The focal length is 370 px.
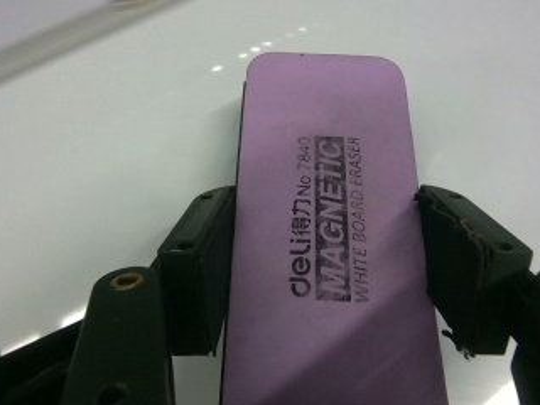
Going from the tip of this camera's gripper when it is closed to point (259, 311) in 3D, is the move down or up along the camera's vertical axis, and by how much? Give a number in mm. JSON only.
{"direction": "down", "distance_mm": 17}

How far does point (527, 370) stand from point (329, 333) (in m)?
0.036

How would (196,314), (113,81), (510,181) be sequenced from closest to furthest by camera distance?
(196,314), (510,181), (113,81)

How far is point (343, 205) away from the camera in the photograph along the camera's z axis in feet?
0.287

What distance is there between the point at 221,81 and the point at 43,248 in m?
0.091

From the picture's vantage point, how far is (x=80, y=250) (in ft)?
0.418

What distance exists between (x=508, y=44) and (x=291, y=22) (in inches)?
3.82

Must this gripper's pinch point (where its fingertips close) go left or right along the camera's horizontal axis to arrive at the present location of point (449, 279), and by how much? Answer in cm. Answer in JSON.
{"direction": "right", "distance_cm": 2.0}

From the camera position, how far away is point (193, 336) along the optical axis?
0.236ft

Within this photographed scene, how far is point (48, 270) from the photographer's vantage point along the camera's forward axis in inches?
4.94

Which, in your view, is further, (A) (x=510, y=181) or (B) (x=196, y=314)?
(A) (x=510, y=181)

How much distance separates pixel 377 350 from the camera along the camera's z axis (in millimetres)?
75

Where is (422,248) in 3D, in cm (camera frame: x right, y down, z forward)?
(3.6, 1.1, 8.4)

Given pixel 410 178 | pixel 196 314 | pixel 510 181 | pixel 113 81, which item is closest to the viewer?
pixel 196 314

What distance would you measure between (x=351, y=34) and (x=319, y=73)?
7.3cm

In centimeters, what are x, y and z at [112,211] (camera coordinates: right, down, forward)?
(-5.6, 0.3, 13.2)

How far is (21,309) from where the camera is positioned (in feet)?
0.397

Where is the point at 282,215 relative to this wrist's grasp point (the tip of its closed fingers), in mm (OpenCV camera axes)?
(-14, -3, -25)

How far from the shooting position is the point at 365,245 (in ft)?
0.275

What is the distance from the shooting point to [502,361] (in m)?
0.105

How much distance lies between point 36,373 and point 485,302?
0.079m

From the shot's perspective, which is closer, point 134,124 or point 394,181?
point 394,181

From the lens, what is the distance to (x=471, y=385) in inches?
4.05

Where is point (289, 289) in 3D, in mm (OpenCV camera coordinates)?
(4, 19, 81)

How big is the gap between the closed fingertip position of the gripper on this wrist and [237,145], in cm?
5.0

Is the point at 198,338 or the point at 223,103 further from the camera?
the point at 223,103
